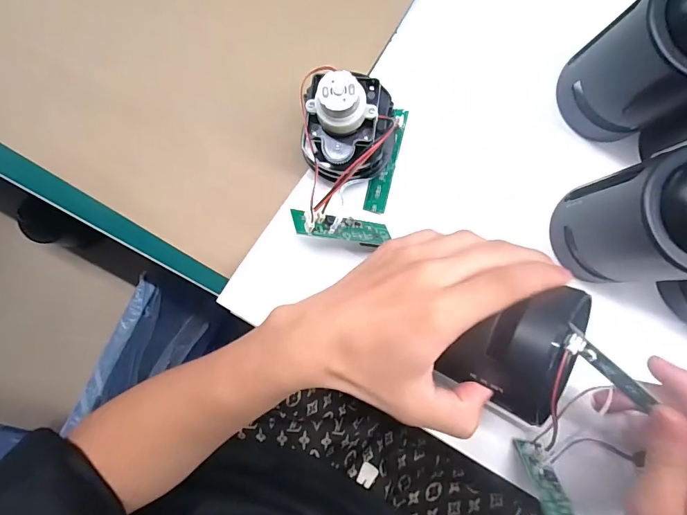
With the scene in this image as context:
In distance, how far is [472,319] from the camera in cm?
19.0

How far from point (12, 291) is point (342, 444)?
695 millimetres

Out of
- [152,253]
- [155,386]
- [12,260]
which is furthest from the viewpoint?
[12,260]

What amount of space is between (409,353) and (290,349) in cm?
6.5

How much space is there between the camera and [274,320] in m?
0.228

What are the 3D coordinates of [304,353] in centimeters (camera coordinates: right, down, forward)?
(-2.1, 5.2, 21.0)

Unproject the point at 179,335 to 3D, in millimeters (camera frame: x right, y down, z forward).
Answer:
(-239, 113, 563)

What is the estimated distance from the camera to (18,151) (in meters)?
0.287

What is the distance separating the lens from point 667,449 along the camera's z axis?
0.635ft

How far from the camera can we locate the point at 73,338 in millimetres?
775

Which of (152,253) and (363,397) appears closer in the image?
(363,397)

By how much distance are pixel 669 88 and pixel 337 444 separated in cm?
38.3

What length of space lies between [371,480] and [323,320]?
237mm

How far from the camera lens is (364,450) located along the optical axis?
1.285 ft

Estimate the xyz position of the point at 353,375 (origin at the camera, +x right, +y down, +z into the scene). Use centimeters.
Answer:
(0.5, 6.2, 20.4)

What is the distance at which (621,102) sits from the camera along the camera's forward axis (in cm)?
27.4

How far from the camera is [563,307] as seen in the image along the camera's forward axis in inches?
7.45

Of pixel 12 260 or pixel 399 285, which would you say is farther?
pixel 12 260

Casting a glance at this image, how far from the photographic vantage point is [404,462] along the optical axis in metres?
0.392

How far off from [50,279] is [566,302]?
83.4cm

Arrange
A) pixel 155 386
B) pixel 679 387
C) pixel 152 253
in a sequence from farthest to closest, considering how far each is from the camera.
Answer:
pixel 152 253
pixel 155 386
pixel 679 387

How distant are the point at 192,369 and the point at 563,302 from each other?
214mm

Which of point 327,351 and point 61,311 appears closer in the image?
point 327,351
